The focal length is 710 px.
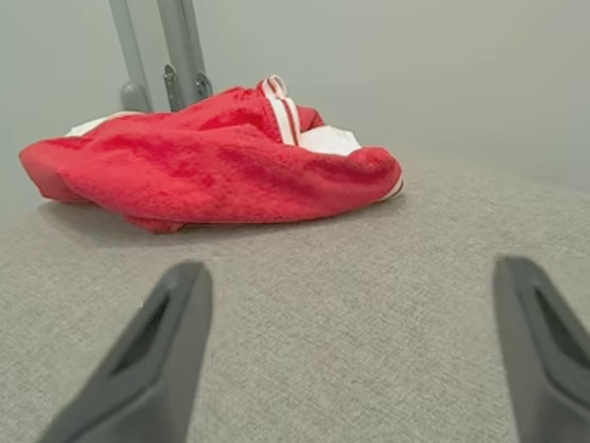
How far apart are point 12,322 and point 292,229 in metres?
0.160

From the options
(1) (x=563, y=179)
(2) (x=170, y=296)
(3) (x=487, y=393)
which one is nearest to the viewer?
(2) (x=170, y=296)

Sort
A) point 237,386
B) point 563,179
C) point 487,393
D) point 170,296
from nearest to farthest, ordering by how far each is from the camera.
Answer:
point 170,296 < point 487,393 < point 237,386 < point 563,179

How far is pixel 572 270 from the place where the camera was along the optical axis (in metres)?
0.345

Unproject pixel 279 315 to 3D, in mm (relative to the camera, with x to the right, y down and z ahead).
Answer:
(-7, 46, 344)

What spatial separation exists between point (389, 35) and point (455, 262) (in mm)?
557

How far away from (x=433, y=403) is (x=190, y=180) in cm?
20.6

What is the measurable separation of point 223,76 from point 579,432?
1.103 m

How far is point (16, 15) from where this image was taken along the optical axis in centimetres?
98.3

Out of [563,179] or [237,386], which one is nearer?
[237,386]

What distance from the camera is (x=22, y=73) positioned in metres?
1.010

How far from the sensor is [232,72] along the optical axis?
111.8cm

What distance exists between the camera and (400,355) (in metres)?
0.304

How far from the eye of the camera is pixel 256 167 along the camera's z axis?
409mm

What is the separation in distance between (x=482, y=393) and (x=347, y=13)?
69.9 cm

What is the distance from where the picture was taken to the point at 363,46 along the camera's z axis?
35.29 inches

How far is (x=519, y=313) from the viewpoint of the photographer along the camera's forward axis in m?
0.094

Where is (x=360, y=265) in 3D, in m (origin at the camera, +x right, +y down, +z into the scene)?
(0.036, 0.023, 0.371)

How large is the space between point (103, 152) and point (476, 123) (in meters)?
0.504

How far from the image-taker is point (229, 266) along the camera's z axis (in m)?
0.390

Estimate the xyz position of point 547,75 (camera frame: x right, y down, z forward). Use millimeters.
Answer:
(266, -153, 725)
